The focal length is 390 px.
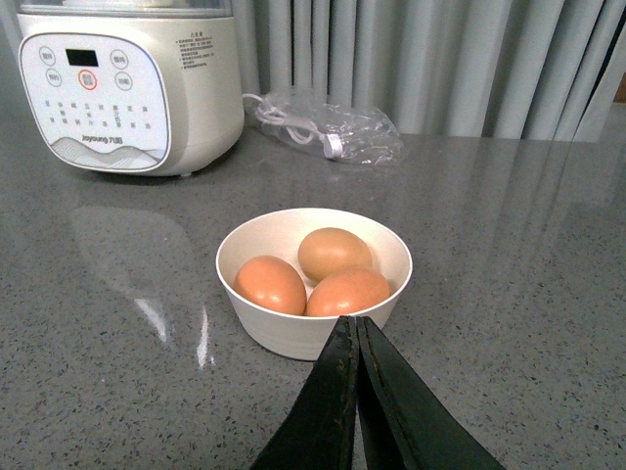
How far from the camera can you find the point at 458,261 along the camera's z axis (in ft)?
1.042

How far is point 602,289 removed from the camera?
0.948ft

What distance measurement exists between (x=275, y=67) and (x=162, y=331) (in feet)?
1.588

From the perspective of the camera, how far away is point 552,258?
12.77 inches

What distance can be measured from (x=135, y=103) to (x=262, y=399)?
308mm

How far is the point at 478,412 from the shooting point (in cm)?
19.8

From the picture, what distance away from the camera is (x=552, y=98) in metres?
0.587

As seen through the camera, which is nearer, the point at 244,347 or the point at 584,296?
the point at 244,347

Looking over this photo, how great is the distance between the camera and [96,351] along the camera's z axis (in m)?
0.229

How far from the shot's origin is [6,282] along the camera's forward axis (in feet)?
0.928

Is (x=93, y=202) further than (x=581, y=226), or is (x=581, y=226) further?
(x=93, y=202)

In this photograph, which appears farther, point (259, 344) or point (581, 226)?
point (581, 226)

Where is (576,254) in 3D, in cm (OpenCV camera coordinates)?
(22.6, 1.2, 33.1)

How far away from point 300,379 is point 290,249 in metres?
0.101

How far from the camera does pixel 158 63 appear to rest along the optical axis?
0.355 metres

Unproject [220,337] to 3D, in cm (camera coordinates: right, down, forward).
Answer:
(-5.8, 6.0, 24.0)

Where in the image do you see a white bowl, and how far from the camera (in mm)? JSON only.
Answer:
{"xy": [285, 338], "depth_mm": 206}

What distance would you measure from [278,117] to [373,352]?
554 millimetres
